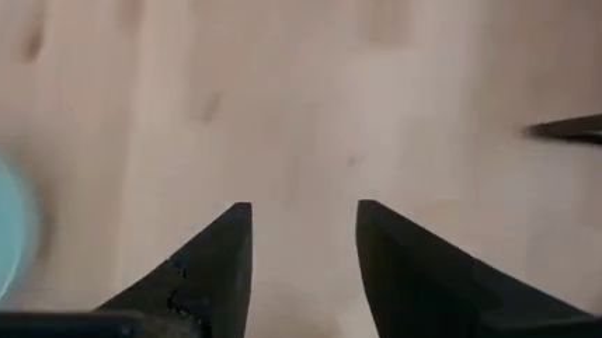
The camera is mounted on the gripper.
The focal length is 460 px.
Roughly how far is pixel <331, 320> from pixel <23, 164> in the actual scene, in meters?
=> ~0.304 meters.
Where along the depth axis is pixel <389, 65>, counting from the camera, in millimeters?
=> ~376 millimeters.
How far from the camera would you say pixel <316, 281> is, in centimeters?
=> ~38.6 centimeters.
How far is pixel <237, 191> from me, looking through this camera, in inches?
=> ~15.1 inches.
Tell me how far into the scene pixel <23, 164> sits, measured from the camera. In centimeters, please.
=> ~38.9 centimeters.
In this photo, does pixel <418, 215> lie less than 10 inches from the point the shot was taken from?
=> No.
